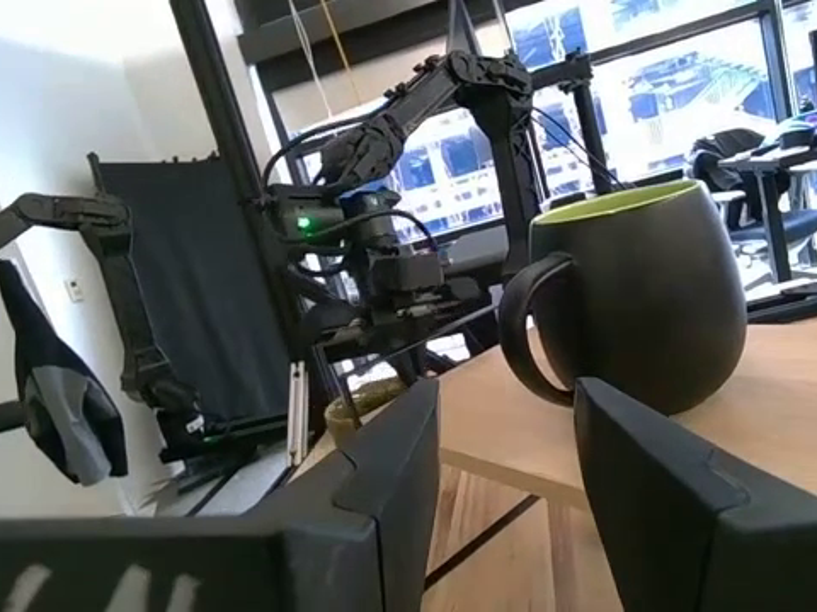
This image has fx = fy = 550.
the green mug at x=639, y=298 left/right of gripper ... right
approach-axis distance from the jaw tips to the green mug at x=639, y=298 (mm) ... 132
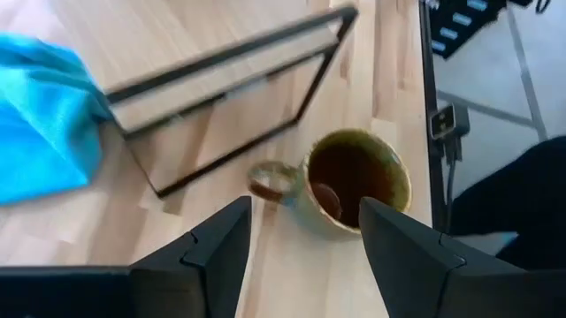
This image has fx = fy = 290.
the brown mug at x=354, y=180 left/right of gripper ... right
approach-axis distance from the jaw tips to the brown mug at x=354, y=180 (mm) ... 201
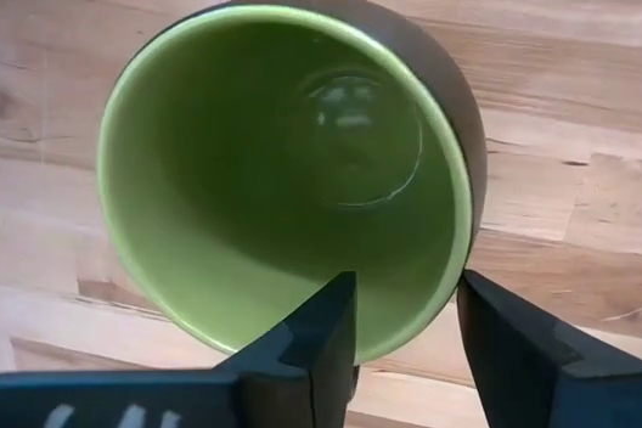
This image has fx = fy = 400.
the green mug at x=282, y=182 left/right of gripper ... left
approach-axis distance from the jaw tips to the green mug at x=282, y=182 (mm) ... 61
